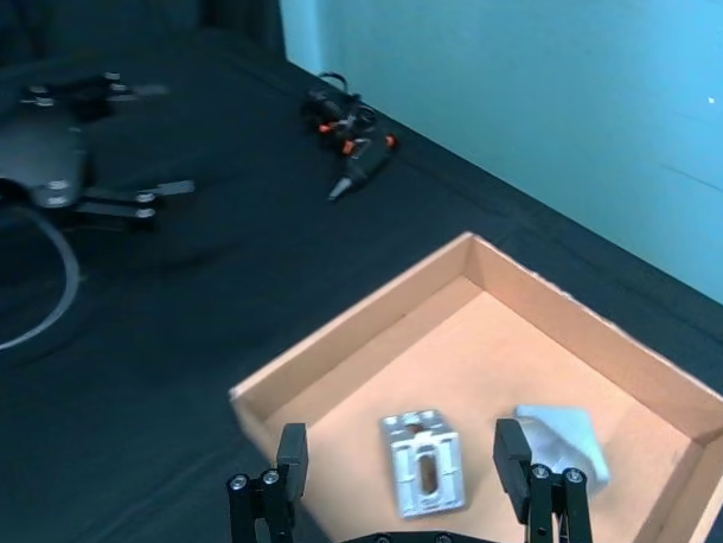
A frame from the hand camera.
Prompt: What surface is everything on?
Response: A dark cloth-covered surface

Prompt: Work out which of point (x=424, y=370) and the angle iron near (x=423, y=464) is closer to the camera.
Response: the angle iron near (x=423, y=464)

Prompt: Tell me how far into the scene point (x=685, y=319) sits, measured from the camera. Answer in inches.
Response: 13.7 inches

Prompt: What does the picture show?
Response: A robot gripper is over an open cardboard box containing a slotted metal bracket and a crumpled pale item.

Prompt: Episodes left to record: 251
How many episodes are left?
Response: 251 episodes

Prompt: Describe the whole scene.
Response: An open cardboard box sits on a dark cloth, holding a silver slotted metal bracket and a crumpled pale blue and white item. Two black gripper fingers reach in from the bottom edge, and part of another robotic device is at the left. A black tool with orange parts and a cable lies near a light blue wall at the back.

